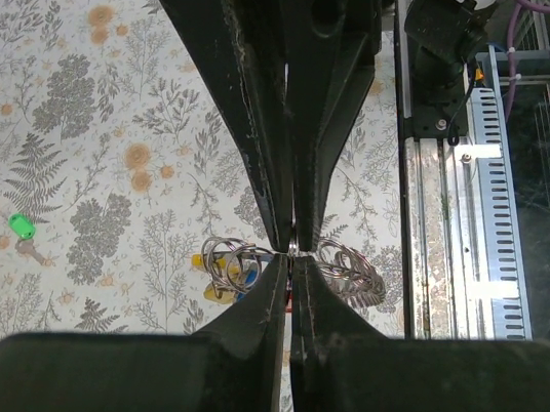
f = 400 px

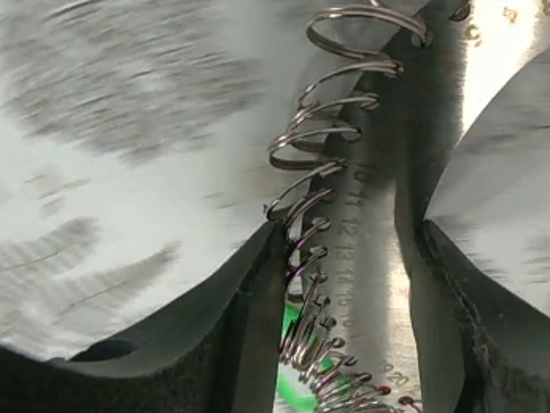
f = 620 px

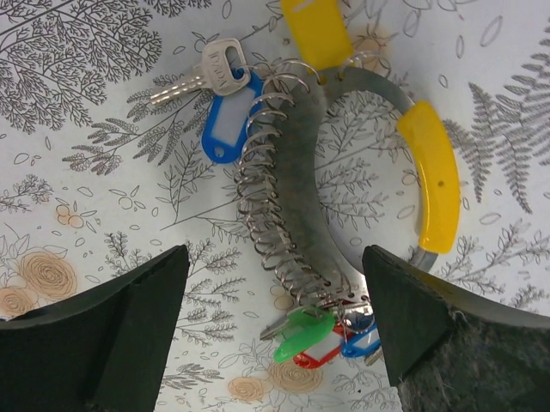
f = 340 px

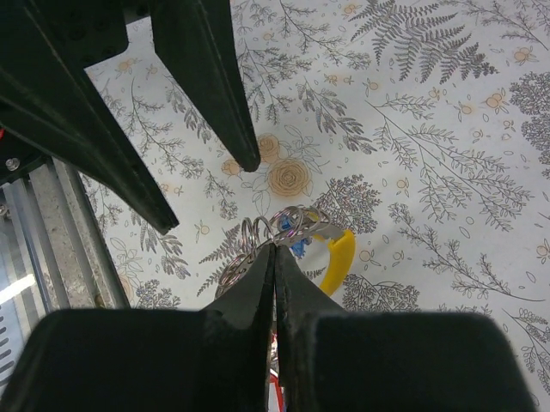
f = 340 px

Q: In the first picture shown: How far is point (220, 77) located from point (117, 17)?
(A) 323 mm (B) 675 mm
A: (B)
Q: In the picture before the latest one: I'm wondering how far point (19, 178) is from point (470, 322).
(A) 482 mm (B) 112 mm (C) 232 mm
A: (C)
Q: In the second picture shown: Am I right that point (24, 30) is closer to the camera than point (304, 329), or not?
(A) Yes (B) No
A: (A)
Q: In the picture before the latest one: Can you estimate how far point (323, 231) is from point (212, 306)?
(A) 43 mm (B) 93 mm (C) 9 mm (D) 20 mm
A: (B)
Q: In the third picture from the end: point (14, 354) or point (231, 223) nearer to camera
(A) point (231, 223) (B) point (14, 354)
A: (B)
